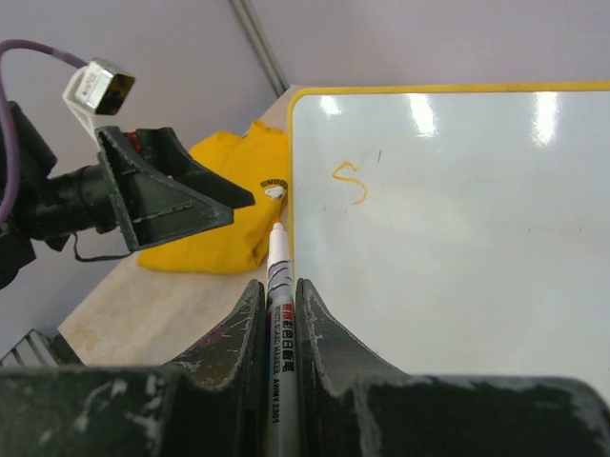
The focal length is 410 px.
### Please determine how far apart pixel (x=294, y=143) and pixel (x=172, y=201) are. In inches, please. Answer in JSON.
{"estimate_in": 5.5}

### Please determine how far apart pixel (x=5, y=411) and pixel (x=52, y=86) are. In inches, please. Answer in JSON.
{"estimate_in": 30.8}

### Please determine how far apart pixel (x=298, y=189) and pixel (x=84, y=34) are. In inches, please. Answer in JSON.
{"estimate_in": 20.7}

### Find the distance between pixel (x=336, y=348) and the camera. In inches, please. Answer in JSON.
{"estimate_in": 3.3}

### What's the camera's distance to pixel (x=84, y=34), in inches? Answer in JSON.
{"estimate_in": 26.6}

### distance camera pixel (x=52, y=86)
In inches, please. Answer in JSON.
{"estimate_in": 26.0}

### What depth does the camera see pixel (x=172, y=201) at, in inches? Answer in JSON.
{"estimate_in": 13.1}

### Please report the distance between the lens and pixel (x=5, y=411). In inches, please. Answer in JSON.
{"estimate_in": 1.2}

